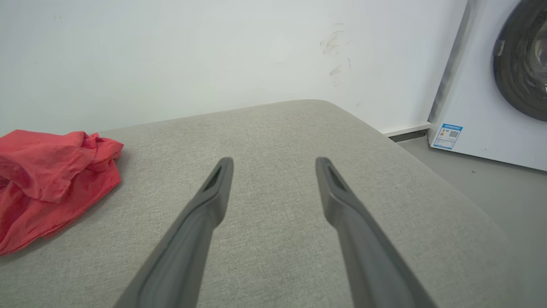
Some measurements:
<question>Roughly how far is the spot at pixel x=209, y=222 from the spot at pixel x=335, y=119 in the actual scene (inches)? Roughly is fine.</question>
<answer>16 inches</answer>
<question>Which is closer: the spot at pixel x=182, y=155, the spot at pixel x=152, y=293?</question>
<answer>the spot at pixel x=152, y=293</answer>
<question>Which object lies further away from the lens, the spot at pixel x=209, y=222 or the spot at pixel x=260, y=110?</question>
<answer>the spot at pixel x=260, y=110</answer>
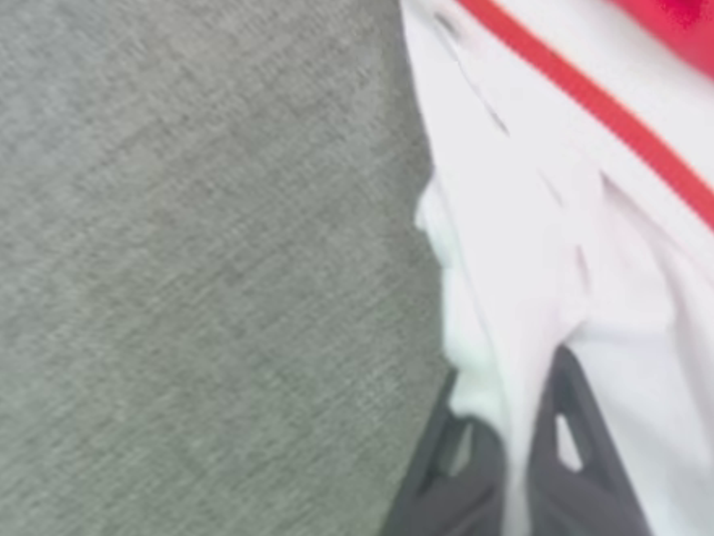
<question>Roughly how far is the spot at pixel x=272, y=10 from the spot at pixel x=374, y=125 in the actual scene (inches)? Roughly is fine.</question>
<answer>1 inch</answer>
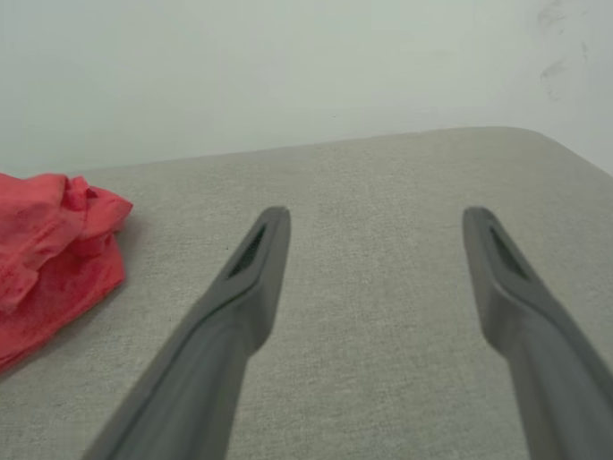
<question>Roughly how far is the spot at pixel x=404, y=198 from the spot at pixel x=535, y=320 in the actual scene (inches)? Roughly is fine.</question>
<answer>13 inches</answer>
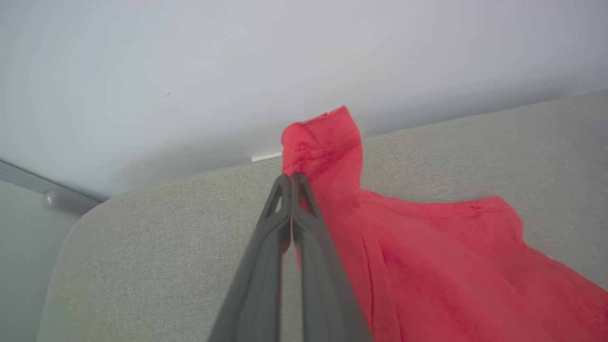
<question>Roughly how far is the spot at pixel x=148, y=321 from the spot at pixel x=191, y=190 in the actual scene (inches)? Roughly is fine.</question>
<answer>6 inches</answer>
